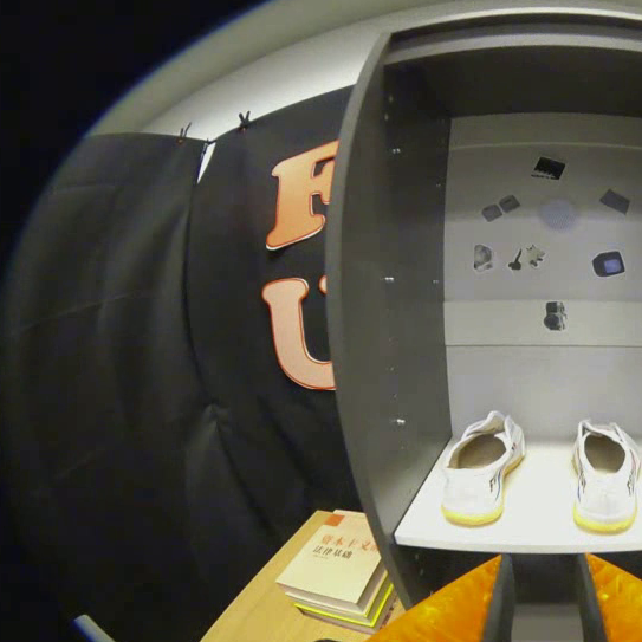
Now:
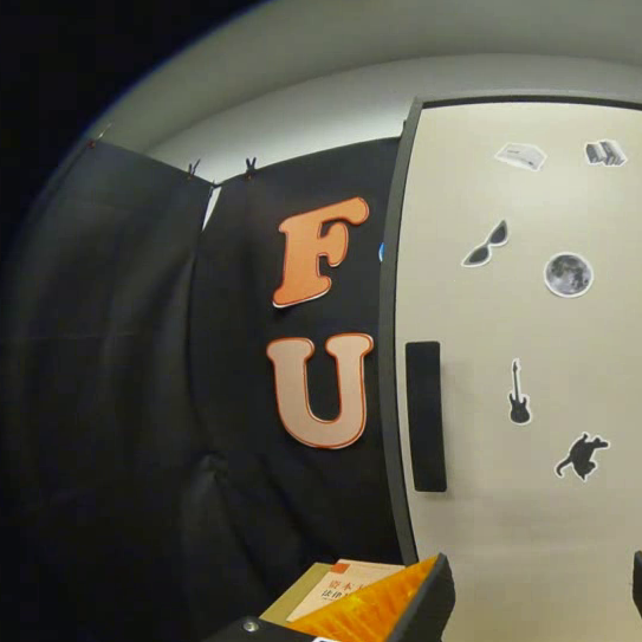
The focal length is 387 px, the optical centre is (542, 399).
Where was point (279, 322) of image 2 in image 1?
[273, 264]
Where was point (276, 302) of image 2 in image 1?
[269, 244]
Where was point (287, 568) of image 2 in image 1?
[291, 514]
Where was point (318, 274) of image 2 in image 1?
[311, 213]
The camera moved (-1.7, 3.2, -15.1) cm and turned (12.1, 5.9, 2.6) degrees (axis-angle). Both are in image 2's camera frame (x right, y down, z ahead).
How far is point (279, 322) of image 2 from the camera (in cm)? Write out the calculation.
Match in image 1: (273, 264)
Lens distortion: too large to triangulate
Depth by eye ≈ 81.4 cm
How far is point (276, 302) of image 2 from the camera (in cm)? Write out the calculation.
Match in image 1: (269, 244)
Lens distortion: too large to triangulate
Depth by eye ≈ 80.8 cm
